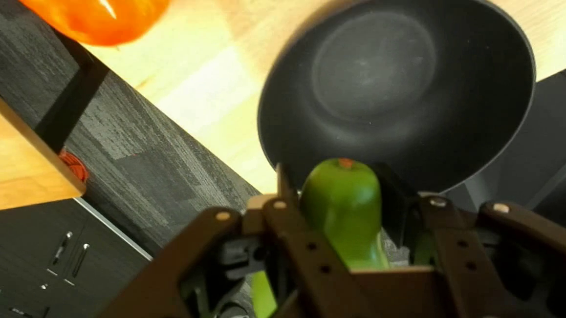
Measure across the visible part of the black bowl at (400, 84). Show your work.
Actual span ≈ 15.9 cm
Edges: (261, 95), (532, 95)
Span in pixels = 532 - 261 = 271 px
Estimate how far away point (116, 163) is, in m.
1.568
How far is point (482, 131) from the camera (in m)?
0.246
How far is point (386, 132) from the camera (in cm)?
30.6
